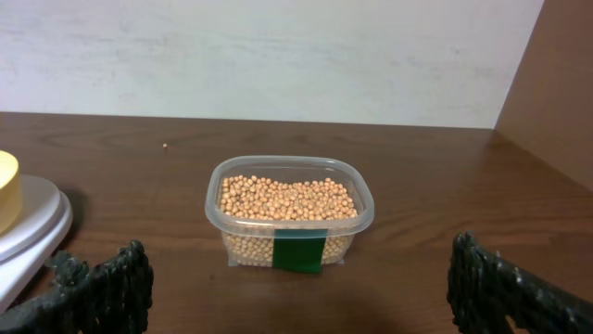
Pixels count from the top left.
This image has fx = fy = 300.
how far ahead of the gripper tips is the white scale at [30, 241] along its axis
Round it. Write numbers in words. Fourteen centimetres.
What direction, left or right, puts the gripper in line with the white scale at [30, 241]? Left.
